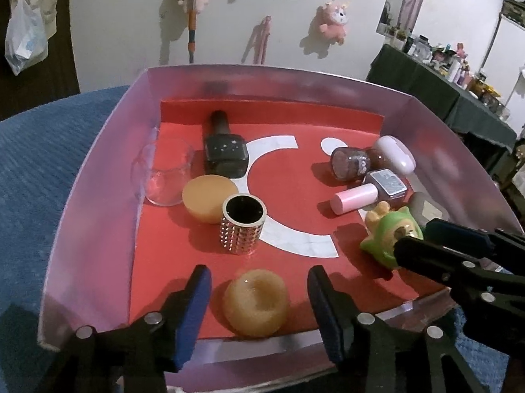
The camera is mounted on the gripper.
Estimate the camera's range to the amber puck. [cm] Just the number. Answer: 15.7
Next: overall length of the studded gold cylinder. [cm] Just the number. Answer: 3.7
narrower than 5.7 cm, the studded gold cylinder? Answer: yes
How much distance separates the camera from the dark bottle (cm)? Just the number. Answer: 18.4
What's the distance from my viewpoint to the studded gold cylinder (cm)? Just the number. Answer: 12.9
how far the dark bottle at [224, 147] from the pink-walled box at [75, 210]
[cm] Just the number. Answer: 12.5
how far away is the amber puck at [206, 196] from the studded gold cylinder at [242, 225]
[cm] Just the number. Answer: 4.2
